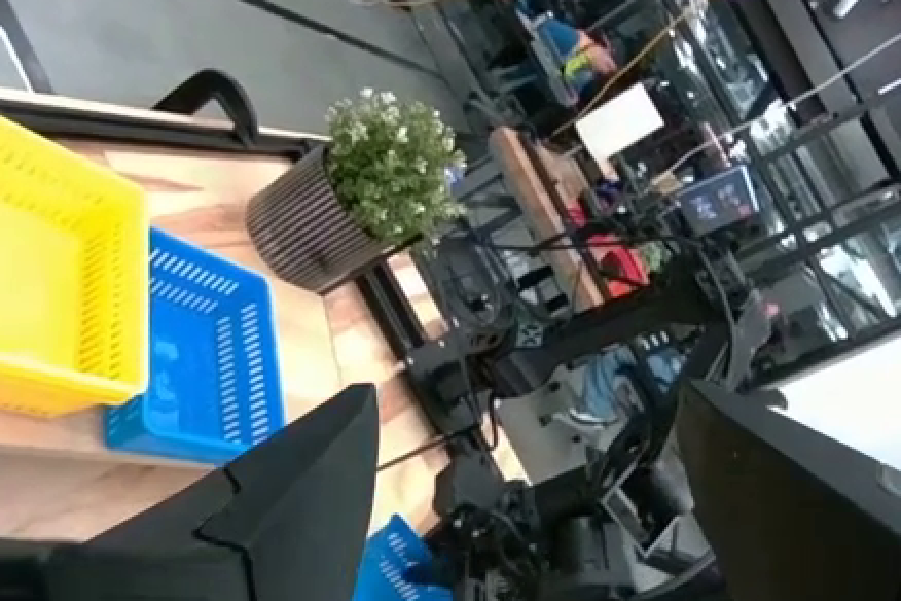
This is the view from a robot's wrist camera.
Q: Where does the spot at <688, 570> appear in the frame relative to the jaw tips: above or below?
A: below
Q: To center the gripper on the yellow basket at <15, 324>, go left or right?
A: left
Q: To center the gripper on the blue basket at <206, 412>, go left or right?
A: left
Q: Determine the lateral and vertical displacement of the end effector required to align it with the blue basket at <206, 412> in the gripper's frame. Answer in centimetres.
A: left 20.5 centimetres, down 19.3 centimetres
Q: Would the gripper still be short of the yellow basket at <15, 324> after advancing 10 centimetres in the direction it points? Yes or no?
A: yes
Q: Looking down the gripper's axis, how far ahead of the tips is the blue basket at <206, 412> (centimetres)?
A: roughly 33.7 centimetres
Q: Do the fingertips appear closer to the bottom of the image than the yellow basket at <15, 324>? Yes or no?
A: yes
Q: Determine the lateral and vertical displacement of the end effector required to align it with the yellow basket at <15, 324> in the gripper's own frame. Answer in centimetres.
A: left 26.9 centimetres, down 8.8 centimetres
